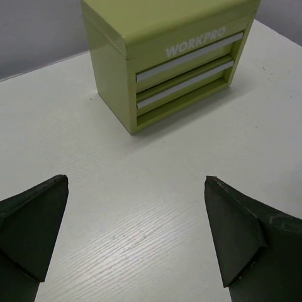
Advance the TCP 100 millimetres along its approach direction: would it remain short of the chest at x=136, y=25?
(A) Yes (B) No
A
